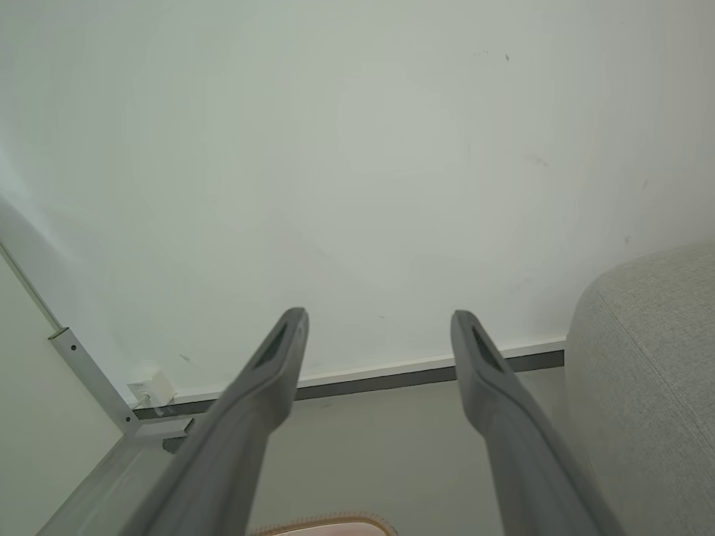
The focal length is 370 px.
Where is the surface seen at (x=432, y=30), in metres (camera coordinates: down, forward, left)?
(-0.353, 0.554, -0.111)

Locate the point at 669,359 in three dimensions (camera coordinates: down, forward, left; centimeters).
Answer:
(7.4, 26.6, -25.3)

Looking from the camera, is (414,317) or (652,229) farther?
(414,317)

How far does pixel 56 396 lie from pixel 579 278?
3.637 feet

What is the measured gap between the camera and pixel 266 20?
0.605 meters

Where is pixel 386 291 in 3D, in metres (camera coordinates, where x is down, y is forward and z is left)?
(0.049, 0.748, -0.058)

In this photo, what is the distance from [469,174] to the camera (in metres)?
0.621

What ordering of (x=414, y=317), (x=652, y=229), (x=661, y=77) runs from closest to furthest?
(x=661, y=77)
(x=652, y=229)
(x=414, y=317)

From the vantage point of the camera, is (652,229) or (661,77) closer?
(661,77)

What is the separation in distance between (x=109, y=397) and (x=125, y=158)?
1.833ft

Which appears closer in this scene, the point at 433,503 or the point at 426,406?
the point at 433,503

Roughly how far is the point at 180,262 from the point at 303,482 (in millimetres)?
541

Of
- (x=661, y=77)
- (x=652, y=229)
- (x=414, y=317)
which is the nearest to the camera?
(x=661, y=77)

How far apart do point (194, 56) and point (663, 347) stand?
779mm

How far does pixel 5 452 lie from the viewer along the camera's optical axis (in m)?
0.675

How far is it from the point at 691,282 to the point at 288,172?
0.615 metres

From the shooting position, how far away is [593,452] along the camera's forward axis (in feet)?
1.186

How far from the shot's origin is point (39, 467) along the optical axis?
0.719m

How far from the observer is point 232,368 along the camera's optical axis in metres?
0.935

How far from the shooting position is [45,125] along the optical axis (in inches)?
30.37

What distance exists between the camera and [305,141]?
66.7cm

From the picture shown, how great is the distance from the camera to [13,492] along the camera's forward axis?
0.664 m

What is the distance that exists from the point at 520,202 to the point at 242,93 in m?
0.515
